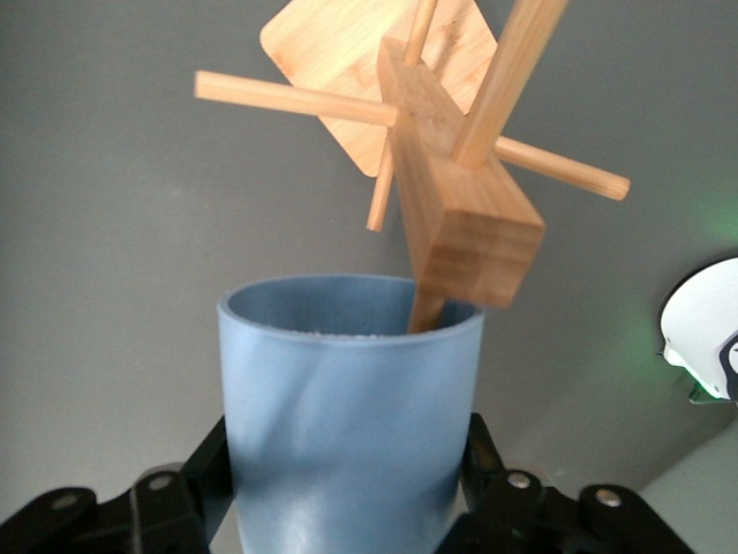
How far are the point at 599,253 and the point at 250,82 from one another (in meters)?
0.46

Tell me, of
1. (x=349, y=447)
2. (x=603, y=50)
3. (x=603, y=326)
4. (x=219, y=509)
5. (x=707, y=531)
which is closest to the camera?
(x=349, y=447)

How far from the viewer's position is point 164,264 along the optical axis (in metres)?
0.50

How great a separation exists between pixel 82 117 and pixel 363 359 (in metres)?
0.45

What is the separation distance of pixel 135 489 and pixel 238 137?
37.8cm

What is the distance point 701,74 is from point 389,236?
1.068 feet

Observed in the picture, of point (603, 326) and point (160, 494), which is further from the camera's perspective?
point (603, 326)

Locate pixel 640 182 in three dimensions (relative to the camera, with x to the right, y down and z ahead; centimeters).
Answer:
(27.8, -9.9, 45.8)

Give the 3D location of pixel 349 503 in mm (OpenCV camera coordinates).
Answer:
(-5, 53, 105)

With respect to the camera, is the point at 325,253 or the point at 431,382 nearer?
the point at 431,382

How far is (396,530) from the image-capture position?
111 mm

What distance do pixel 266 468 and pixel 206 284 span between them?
44.6cm

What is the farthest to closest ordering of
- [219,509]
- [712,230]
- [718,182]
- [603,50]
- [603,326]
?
1. [603,326]
2. [712,230]
3. [718,182]
4. [603,50]
5. [219,509]

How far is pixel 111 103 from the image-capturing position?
0.41m

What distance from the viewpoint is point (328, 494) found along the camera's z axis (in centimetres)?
10.4

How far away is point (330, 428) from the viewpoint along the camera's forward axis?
3.94 inches

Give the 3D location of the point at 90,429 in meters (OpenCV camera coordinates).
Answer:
(-0.419, 0.225, 0.659)

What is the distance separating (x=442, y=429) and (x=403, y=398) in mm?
18

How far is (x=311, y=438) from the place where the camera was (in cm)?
10.1

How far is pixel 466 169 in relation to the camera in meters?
0.12

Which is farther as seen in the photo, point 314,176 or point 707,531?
point 707,531

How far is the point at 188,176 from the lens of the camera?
447 mm

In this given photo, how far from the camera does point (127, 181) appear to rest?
0.45 m
